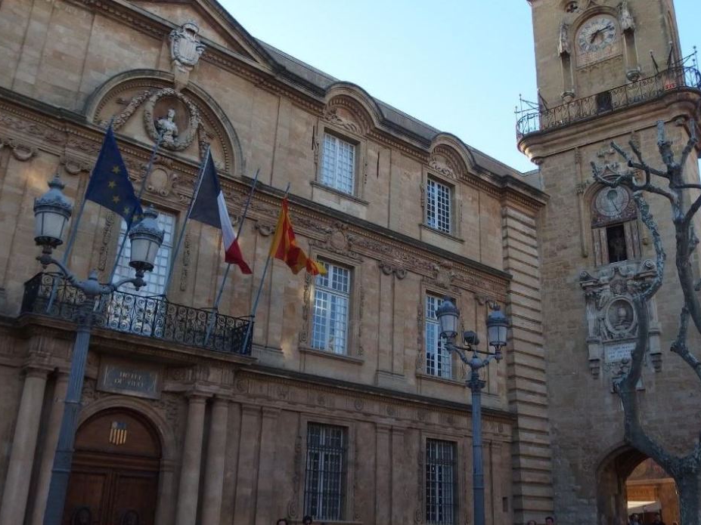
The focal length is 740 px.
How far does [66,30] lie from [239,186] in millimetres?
3967

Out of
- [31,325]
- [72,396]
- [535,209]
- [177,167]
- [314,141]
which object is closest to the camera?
[72,396]

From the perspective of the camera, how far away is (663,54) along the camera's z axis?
64.3ft

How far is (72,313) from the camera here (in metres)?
10.9

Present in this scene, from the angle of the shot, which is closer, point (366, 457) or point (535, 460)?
point (366, 457)

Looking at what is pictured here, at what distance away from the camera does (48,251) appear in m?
7.52

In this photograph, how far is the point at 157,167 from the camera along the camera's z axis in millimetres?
13199

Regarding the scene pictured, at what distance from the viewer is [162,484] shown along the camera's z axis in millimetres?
11897

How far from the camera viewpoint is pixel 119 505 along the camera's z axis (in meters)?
11.5

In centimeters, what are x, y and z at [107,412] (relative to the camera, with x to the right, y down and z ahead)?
(-381, 234, 1169)

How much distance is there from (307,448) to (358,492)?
1.38 m

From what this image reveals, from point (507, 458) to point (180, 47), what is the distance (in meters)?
11.6

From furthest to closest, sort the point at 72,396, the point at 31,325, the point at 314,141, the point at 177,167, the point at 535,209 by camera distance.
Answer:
the point at 535,209
the point at 314,141
the point at 177,167
the point at 31,325
the point at 72,396

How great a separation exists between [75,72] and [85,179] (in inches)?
76.1

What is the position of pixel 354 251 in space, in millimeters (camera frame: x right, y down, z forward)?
(83, -242, 15724)

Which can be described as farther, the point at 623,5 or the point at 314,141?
the point at 623,5

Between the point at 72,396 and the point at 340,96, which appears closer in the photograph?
the point at 72,396

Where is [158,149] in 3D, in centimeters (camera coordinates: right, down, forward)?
(-339, -199, 1318)

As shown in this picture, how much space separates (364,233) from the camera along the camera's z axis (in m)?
16.0

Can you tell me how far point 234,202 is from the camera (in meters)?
14.1

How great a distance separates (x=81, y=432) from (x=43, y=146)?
4.57 metres

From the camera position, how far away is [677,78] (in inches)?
749

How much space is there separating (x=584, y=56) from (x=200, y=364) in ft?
49.5
